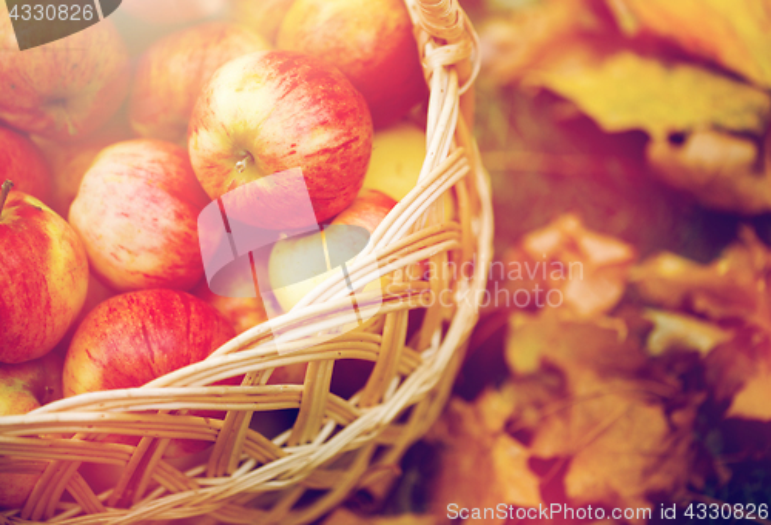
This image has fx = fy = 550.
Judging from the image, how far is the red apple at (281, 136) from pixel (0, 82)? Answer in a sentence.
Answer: Going straight from the red apple at (281, 136) to pixel (0, 82) covers 4.4 in.
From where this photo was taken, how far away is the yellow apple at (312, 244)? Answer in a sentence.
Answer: The picture puts the yellow apple at (312, 244) at a depth of 8.5 in.
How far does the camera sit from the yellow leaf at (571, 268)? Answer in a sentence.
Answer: The z-distance from the camera to the yellow leaf at (571, 268) is 12.8 in.
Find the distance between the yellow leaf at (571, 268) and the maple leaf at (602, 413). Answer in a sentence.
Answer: distance from the yellow leaf at (571, 268) to the maple leaf at (602, 413) is roughly 3.5 in
